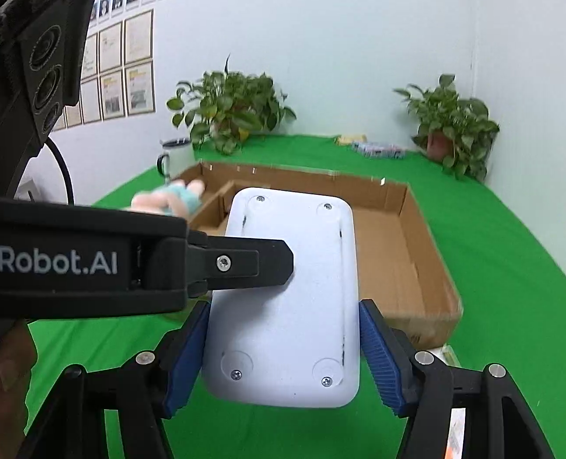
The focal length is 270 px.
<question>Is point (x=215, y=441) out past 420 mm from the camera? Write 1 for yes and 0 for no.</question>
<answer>0</answer>
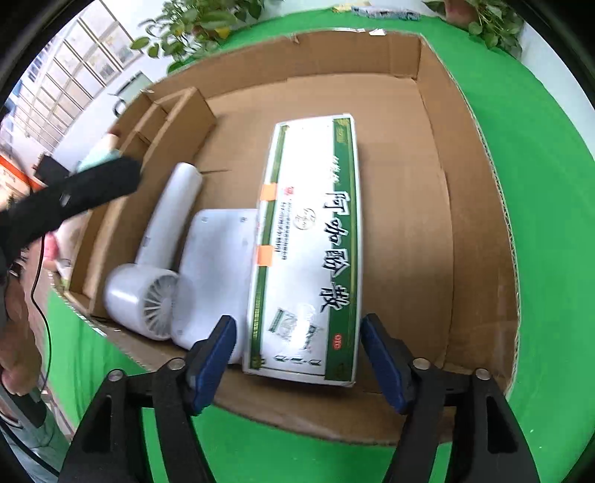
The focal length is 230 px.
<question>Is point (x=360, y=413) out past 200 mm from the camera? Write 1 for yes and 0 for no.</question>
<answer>0</answer>
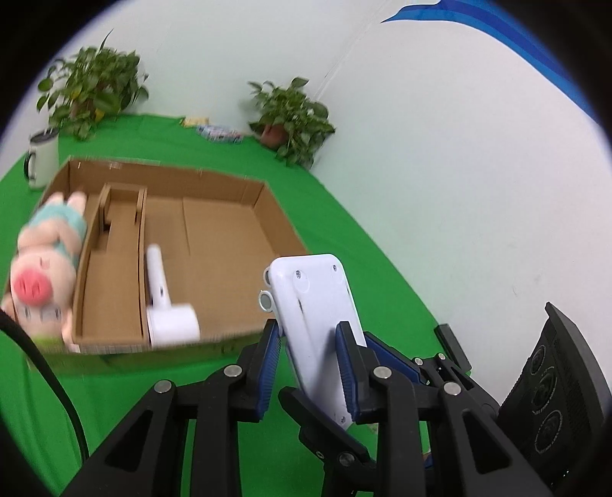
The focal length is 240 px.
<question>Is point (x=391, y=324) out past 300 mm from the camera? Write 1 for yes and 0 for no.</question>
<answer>1</answer>
